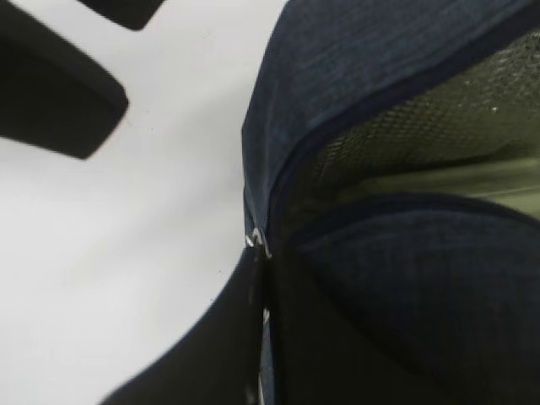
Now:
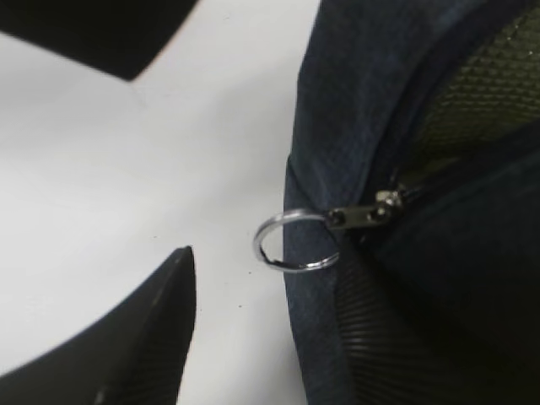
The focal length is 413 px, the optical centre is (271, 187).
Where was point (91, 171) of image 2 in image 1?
[83, 178]
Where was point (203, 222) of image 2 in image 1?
[181, 223]
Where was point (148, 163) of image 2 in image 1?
[133, 170]
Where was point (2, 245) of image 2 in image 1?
[7, 243]
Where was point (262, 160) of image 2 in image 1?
[233, 168]
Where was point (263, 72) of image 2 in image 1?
[236, 86]
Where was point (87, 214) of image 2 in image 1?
[80, 216]
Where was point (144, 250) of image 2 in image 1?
[130, 247]
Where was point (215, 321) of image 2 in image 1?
[190, 307]
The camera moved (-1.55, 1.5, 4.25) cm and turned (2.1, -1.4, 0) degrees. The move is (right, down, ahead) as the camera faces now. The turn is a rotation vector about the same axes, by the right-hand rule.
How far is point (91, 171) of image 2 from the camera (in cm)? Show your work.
Same point in image 1: (83, 178)
Lens distortion: small
Without the rotation = (83, 178) rotated by (-2.1, 1.4, 0) degrees = (95, 193)
Parallax in y = 193 - 171 = 22 px
Pixels from centre = 193 - 187 = 6 px
Depth = (focal length * move down - pixels from centre * move ahead) / parallax = (413 * 1.5 - 6 * 4.25) / 22 = (619.5 - 25.5) / 22 = 594 / 22 = 27.0 cm
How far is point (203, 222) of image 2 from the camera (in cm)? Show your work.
Same point in image 1: (181, 223)
Lens distortion: small
Without the rotation = (181, 223) rotated by (-2.1, 1.4, 0) degrees = (191, 238)
Parallax in y = 238 - 222 = 16 px
Pixels from centre = 238 - 187 = 51 px
Depth = (focal length * move down - pixels from centre * move ahead) / parallax = (413 * 1.5 - 51 * 4.25) / 16 = (619.5 - 216.75) / 16 = 402.75 / 16 = 25.2 cm
